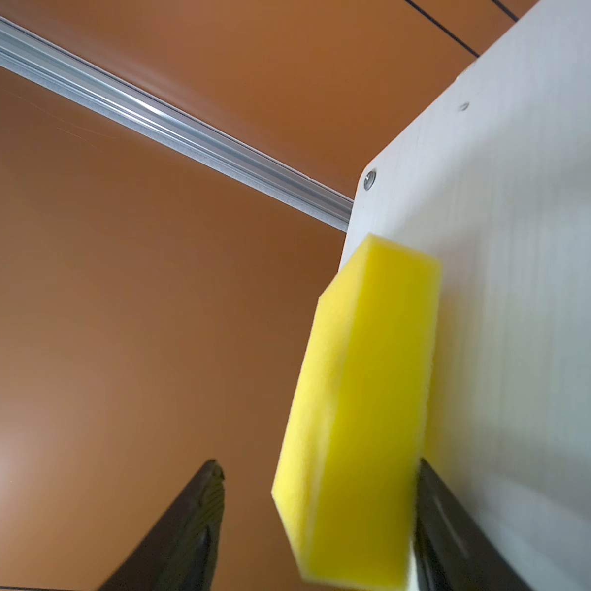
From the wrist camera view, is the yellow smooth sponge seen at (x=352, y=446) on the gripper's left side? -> no
